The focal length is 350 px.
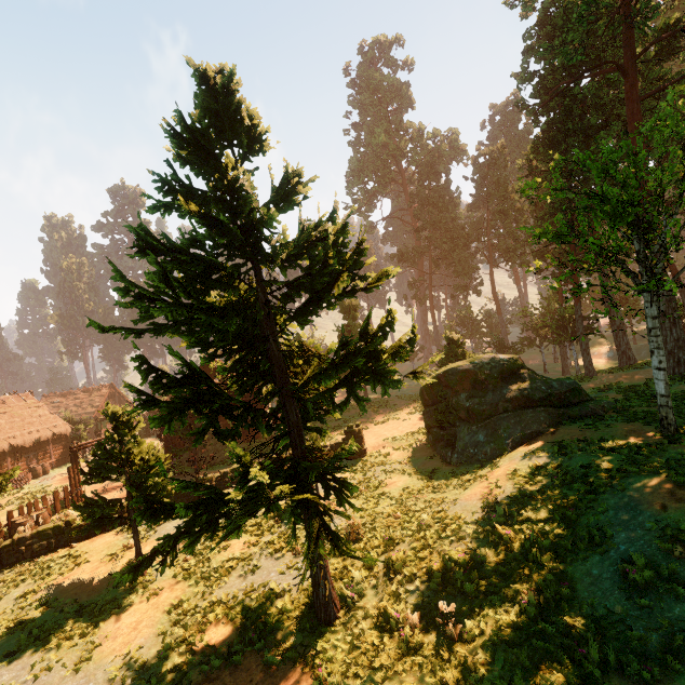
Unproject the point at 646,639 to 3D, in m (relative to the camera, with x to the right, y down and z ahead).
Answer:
(5.52, 5.37, 6.27)

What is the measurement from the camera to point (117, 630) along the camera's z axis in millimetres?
10063

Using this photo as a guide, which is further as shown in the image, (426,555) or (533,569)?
(426,555)

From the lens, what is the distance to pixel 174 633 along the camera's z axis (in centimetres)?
963

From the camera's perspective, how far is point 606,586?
754cm

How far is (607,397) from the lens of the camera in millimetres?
20662

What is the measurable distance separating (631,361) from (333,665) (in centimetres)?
3197

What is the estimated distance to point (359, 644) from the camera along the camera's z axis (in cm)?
844

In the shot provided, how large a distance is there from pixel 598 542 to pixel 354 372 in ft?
24.0

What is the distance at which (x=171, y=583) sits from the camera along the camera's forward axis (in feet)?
38.5

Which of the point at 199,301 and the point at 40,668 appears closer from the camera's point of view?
the point at 199,301

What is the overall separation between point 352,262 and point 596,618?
889 cm

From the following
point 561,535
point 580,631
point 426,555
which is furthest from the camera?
point 426,555

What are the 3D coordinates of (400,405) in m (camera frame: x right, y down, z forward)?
(5.70, 6.20, 34.07)

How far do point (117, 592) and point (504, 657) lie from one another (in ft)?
39.5

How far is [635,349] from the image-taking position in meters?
42.5

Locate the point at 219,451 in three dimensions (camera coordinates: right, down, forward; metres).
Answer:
(-9.49, 8.39, 26.85)

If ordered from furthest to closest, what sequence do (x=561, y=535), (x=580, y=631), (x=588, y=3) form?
(x=588, y=3)
(x=561, y=535)
(x=580, y=631)

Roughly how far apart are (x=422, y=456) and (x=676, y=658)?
14.1 meters

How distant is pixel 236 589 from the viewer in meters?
11.0

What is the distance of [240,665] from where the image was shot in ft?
27.7

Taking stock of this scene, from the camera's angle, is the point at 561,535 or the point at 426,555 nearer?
the point at 561,535

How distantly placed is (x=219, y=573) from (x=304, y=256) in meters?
10.9
